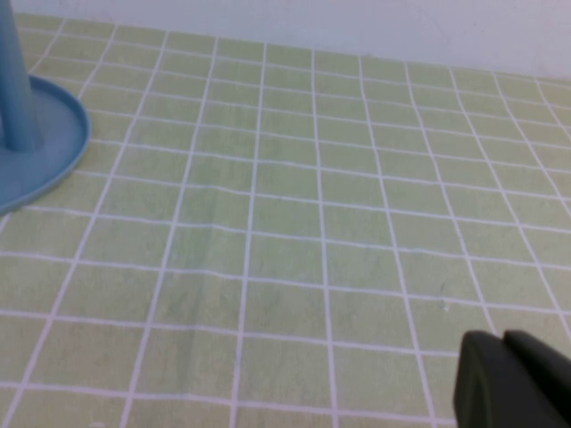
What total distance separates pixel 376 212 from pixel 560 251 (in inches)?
5.47

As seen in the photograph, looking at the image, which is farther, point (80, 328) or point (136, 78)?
point (136, 78)

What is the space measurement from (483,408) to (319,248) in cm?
26.7

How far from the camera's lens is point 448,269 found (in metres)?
0.37

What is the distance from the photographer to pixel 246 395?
0.28m

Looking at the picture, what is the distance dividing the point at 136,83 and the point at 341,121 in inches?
7.18

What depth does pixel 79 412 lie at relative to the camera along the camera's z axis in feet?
0.84

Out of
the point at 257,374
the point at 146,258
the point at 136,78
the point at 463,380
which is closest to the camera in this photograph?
the point at 463,380

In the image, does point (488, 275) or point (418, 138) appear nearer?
point (488, 275)

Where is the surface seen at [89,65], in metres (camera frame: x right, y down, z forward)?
(-0.171, -0.141, 0.480)

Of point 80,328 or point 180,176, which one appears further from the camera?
point 180,176

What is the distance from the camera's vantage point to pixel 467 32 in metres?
0.58

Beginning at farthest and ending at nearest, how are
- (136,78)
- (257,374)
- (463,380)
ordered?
(136,78), (257,374), (463,380)

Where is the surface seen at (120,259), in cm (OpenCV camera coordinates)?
(-9.8, 2.1, 32.5)

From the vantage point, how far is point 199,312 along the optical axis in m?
0.31

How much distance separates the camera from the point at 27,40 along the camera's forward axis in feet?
1.62

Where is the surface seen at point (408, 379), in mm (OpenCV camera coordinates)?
(69, 85, 300)

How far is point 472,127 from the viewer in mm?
515

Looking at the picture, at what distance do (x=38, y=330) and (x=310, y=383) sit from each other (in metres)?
0.14

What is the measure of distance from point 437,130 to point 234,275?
26.9 cm

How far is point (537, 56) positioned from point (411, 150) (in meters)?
0.25

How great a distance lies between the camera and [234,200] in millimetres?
382

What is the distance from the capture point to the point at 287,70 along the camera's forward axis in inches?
21.10
